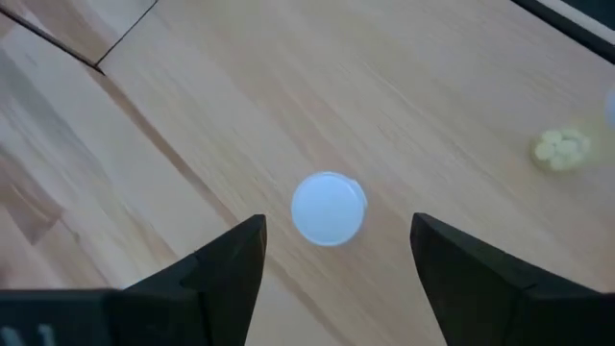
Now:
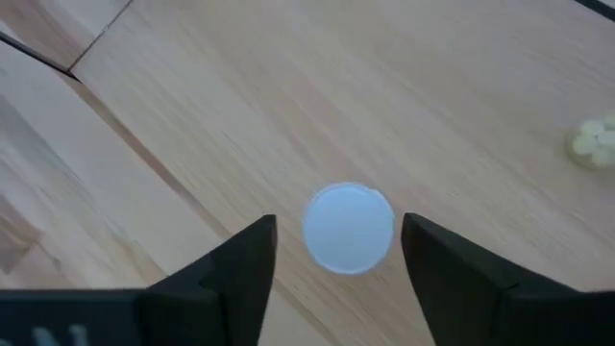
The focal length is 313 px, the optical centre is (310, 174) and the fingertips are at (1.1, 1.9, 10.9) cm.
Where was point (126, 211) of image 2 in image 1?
[140, 194]
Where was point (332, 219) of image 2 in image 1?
[315, 200]
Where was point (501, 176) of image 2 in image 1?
[472, 174]
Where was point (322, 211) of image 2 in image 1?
[308, 194]
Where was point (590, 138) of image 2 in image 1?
[549, 146]
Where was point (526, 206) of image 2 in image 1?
[492, 202]
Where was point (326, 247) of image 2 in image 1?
[310, 224]
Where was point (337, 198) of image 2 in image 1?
[320, 183]
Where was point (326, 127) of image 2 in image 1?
[319, 124]
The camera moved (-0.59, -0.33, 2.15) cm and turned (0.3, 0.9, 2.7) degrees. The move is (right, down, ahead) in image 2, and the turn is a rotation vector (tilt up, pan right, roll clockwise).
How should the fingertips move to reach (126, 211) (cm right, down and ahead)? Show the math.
Same point in image 1: (140, 194)
Lens distortion: small
With the camera's turn undone = (140, 194) rotated by (-0.3, -0.9, -2.7) degrees = (135, 204)
Shift in x = 135 - 126 = 9 px, too small to triangulate
Estimated depth ≈ 22.1 cm
Right of the camera ≈ -13.2 cm
Down from the camera ≈ 2.6 cm
From the fingertips = (right, down, depth) - fingertips = (-13.2, 2.6, 22.1) - (1.1, 1.9, 10.9) = (-14.3, 0.7, 11.2) cm
If I closed now, would that point be between the fingertips? no
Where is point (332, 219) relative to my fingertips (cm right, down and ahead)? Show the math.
Same point in image 1: (315, 200)
Lens distortion: small
With the camera's turn undone = (315, 200) rotated by (-0.3, -0.9, -2.7) degrees = (311, 201)
Shift in x = 311 - 332 = -21 px
Pixels from centre = 311 - 310 = 1 px
Depth = (focal length × move right - pixels from centre × move ahead) / shift = (313 × (-0.59) - 1 × 2.15) / (-21) = (-184.67 - 2.15) / (-21) = -186.82 / (-21) = 8.9 cm
Right of the camera = (x - centre x) × depth / focal length = (332 - 310) × 8.9 / 313 = 0.6 cm
Down from the camera = (y - centre y) × depth / focal length = (219 - 174) × 8.9 / 313 = 1.3 cm
From the fingertips = (right, down, depth) - fingertips = (0.6, 1.3, 8.9) - (1.1, 1.9, 10.9) = (-0.5, -0.6, -2.0) cm
If I closed now, would that point be between the fingertips? maybe
